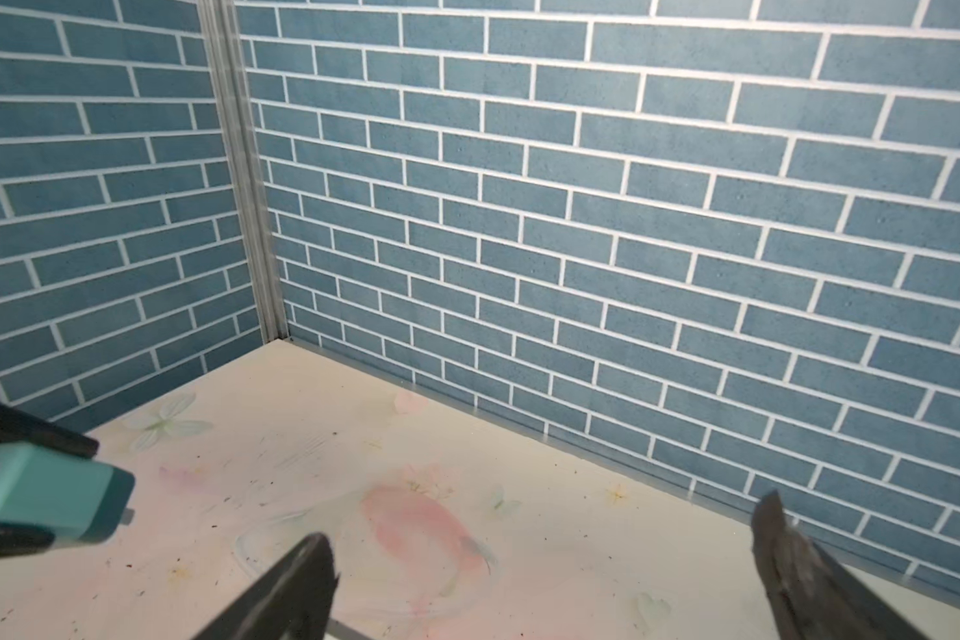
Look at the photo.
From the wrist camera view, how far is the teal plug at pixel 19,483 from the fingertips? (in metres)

approximately 0.163m

